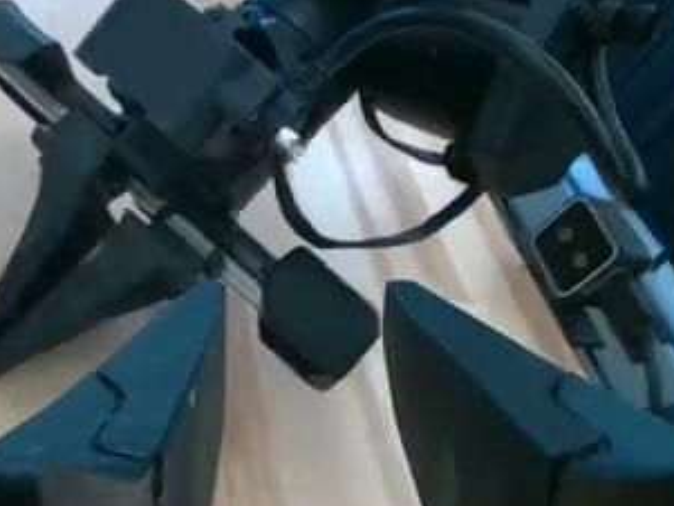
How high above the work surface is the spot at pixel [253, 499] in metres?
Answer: 0.000
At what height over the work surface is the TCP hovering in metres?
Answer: 0.153
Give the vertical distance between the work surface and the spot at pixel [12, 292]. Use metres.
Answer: 0.029
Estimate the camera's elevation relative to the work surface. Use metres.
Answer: 0.231
